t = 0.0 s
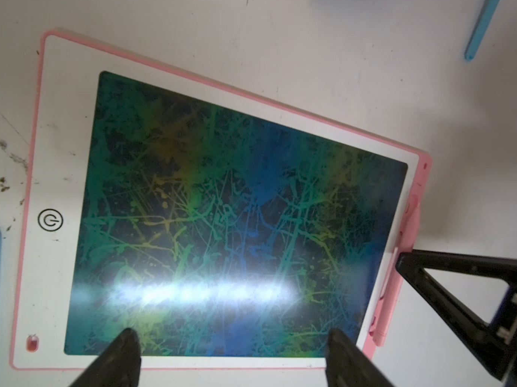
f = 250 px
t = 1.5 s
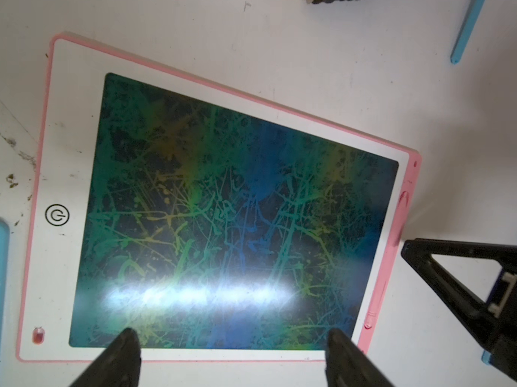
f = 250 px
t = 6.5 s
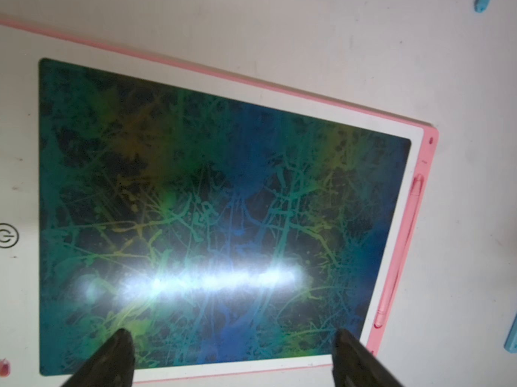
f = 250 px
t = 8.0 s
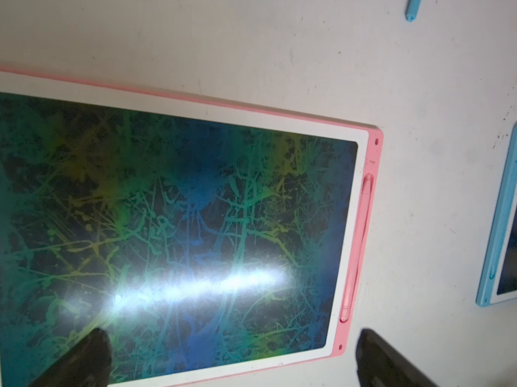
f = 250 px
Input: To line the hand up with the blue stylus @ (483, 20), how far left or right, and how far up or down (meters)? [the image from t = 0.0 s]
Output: 0.206 m right, then 0.119 m up.
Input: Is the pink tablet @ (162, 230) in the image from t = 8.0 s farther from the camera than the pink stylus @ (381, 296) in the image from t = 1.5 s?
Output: No.
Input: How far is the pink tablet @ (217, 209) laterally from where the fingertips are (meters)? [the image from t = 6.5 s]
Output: 0.010 m left.
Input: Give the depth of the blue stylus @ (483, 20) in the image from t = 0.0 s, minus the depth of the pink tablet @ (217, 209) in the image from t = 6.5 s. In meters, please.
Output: 0.047 m.
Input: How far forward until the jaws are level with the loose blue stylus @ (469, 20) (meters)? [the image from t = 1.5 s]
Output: 0.197 m.
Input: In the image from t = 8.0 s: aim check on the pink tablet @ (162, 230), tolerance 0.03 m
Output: No.
